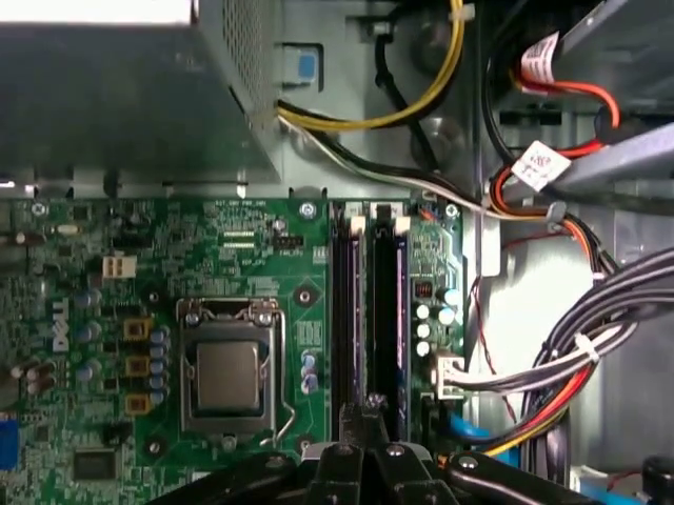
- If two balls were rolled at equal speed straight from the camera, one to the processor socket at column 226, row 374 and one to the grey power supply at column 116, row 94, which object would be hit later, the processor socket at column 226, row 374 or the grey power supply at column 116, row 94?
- the processor socket
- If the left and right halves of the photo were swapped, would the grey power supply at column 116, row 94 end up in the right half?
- yes
